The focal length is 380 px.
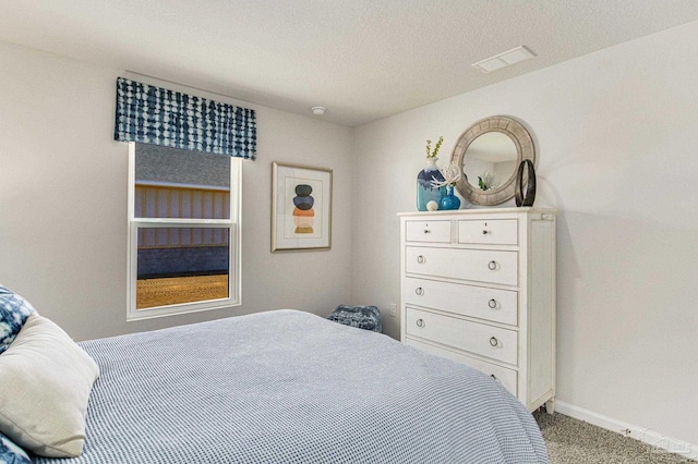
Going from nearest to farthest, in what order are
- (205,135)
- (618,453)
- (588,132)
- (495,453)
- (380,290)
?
(495,453) < (618,453) < (588,132) < (205,135) < (380,290)

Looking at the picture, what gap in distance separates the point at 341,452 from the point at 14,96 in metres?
2.91

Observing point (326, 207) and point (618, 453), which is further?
point (326, 207)

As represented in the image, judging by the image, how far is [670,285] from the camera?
2176mm

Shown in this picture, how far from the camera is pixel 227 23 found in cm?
213

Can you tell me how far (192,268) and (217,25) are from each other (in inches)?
76.4

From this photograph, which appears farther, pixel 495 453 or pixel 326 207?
pixel 326 207

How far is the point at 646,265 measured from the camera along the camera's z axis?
2266 mm

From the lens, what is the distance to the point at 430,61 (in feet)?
8.52

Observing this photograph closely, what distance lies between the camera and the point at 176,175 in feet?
10.3

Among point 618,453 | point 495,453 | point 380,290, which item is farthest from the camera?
point 380,290

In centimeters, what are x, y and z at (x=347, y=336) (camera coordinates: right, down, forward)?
(-1, 52, 189)

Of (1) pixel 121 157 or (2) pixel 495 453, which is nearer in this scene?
(2) pixel 495 453

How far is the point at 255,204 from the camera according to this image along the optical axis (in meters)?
3.51

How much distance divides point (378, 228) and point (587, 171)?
1.95m

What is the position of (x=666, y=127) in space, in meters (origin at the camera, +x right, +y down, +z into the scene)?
(1.84, -0.60, 2.20)

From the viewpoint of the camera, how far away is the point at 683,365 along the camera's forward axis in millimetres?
2125

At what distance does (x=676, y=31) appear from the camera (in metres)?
2.16

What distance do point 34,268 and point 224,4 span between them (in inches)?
80.8

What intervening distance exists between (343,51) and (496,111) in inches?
52.3

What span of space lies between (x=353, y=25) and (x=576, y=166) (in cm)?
171

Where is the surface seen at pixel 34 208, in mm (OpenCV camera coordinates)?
(-2045, -152, 2469)

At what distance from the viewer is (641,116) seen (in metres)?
2.29
